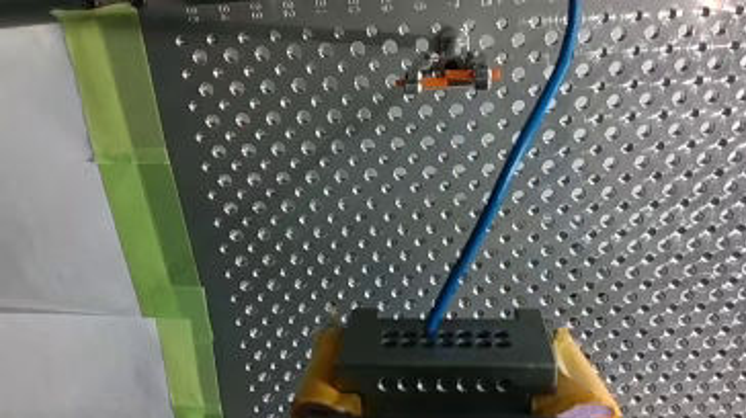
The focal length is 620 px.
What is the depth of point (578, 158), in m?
0.410
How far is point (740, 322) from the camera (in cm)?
45.5
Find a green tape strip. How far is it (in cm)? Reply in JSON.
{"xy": [103, 35], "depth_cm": 38.6}
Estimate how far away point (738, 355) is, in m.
0.467
